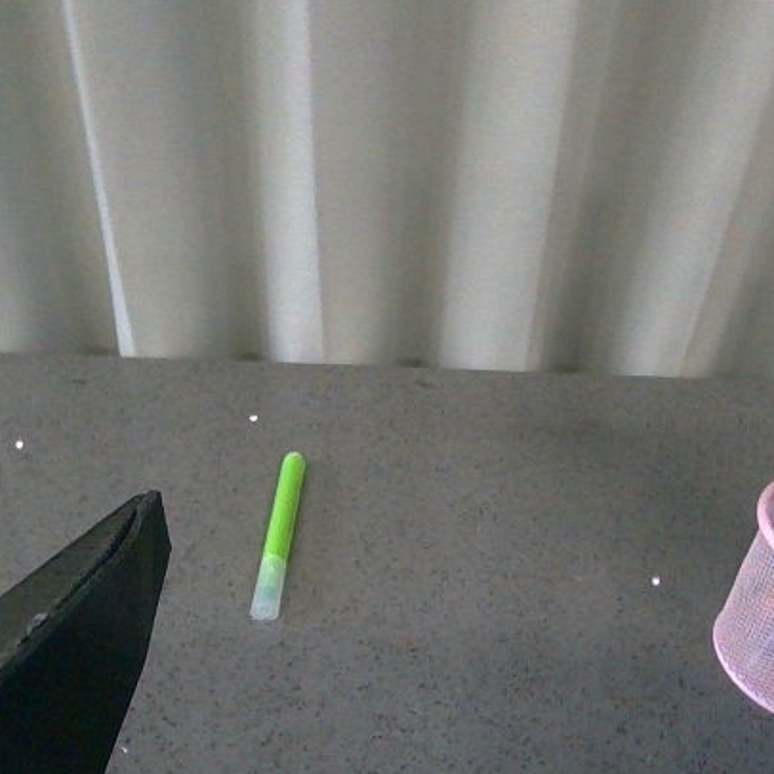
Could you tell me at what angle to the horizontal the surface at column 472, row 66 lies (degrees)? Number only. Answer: 86
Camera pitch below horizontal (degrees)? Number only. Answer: 34
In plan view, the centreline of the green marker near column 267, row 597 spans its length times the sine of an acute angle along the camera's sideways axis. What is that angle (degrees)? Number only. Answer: 1
